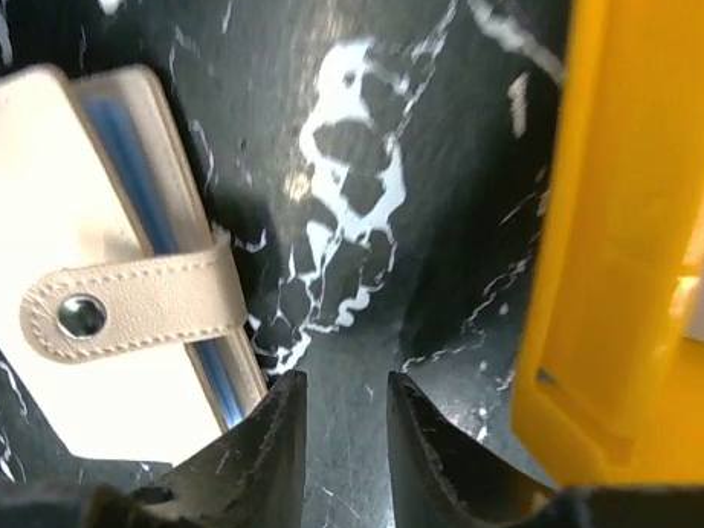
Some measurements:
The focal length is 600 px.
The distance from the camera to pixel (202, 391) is 0.152m.
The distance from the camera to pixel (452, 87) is 0.121m.
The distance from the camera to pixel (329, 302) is 0.153m.
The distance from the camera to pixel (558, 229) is 0.093m.
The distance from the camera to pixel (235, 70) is 0.133m.
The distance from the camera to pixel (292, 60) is 0.128m.
